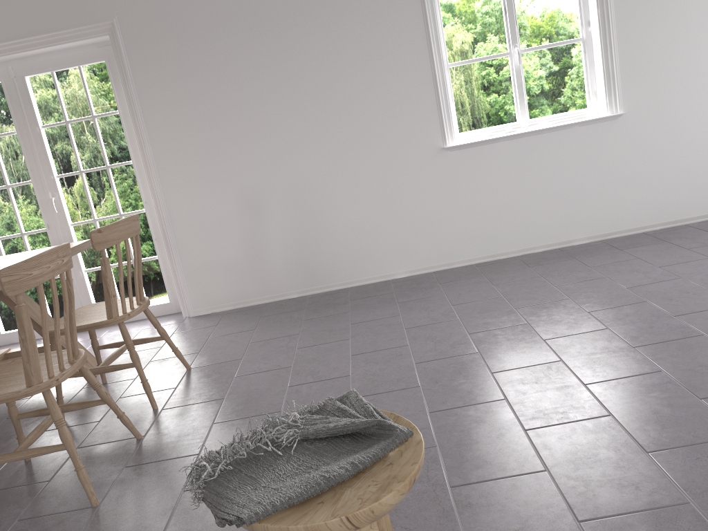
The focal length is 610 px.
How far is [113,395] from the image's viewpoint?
322 cm

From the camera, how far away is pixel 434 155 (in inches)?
168

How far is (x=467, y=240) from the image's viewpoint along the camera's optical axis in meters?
4.39

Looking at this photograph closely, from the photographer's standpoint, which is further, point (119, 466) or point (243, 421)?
point (243, 421)

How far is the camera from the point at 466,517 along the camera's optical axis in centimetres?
174

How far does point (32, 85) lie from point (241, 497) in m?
4.14

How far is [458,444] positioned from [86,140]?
3579mm

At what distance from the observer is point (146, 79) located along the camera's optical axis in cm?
412

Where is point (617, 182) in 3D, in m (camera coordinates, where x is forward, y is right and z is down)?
(4.31, 1.85, -0.59)

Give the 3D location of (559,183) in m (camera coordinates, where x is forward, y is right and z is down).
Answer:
(4.31, 1.44, -0.58)

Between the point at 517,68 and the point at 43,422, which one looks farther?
the point at 517,68

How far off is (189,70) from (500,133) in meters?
2.20

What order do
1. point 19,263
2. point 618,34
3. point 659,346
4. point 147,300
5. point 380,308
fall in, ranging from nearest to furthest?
point 19,263, point 659,346, point 147,300, point 380,308, point 618,34

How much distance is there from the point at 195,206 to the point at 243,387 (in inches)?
69.6

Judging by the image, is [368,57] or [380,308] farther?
[368,57]

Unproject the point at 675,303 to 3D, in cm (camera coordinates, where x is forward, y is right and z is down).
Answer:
(298, 157, 18)

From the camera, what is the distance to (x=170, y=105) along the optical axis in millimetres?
4161

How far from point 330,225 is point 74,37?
212cm

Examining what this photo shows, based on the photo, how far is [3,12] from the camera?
13.2ft

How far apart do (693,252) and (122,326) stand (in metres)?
3.27

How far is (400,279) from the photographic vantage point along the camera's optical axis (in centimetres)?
438

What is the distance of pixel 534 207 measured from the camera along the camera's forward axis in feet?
14.2

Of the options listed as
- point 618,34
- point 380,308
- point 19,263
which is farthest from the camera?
point 618,34
